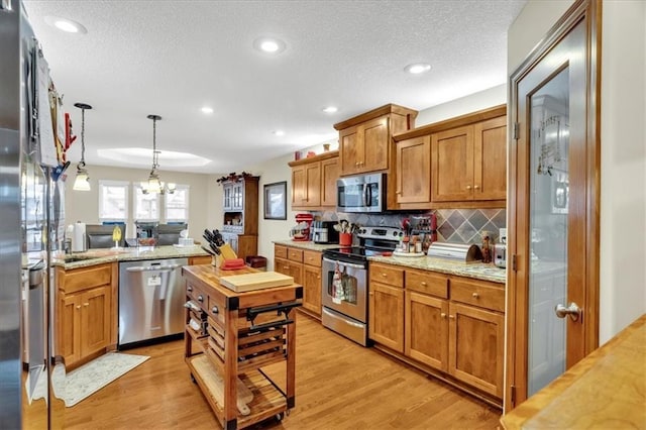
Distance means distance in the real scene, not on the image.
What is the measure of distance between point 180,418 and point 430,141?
2.90 m

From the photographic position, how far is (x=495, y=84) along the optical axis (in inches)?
108

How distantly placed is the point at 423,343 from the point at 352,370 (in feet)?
2.06

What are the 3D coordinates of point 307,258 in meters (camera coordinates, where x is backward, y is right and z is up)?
(-4.05, -0.20, -0.56)

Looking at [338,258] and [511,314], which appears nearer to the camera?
[511,314]

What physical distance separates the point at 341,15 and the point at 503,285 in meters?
1.93

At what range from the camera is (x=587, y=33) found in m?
1.15

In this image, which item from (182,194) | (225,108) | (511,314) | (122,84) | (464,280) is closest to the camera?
(511,314)

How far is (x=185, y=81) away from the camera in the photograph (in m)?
2.71

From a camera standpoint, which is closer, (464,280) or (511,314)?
(511,314)

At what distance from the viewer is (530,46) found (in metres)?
1.67

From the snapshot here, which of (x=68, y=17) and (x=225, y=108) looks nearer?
(x=68, y=17)

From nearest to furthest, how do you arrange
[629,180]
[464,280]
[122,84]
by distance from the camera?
1. [629,180]
2. [464,280]
3. [122,84]

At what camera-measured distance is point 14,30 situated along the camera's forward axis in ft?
2.51

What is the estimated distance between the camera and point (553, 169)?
1497mm

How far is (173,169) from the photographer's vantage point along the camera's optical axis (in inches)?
314

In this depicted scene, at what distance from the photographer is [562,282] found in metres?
1.39

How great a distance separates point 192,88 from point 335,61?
1363 millimetres

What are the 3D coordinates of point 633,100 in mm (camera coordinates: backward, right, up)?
(-1012, 984, 363)

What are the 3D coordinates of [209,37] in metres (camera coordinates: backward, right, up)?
(-2.04, -0.72, 1.13)

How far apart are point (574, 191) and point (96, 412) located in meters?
2.91

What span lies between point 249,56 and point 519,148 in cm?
185

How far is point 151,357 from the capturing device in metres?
2.86
